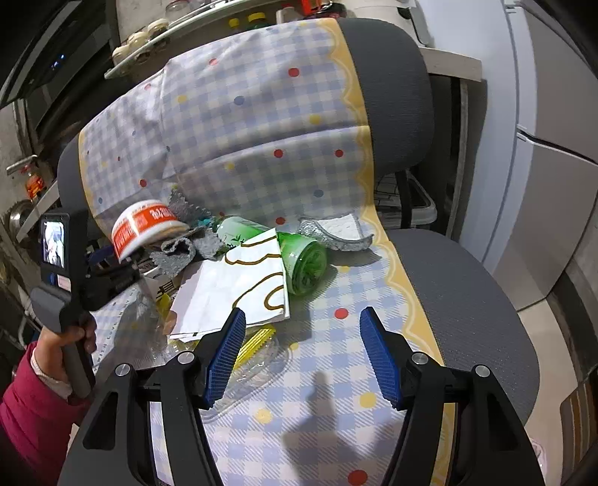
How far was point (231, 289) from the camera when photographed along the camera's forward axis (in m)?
0.230

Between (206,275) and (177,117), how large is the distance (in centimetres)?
24.1

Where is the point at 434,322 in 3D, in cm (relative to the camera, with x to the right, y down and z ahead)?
(13.6, 6.9, 20.0)

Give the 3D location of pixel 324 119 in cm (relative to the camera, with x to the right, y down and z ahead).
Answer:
(3.2, -18.3, 27.1)

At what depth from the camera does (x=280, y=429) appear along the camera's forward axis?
15.3 cm

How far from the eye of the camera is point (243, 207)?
350 millimetres

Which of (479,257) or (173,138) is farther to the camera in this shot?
(479,257)

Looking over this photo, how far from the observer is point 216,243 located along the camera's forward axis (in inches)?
11.46

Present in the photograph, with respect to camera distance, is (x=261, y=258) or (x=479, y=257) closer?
(x=261, y=258)

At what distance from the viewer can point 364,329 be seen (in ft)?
0.352

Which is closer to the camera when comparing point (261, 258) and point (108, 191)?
point (261, 258)

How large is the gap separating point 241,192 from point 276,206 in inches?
2.33

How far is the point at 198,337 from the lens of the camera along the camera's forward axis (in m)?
0.194

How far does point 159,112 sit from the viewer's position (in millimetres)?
260

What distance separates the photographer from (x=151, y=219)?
271mm

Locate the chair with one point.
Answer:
(467, 299)

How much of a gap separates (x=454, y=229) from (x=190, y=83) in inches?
28.75
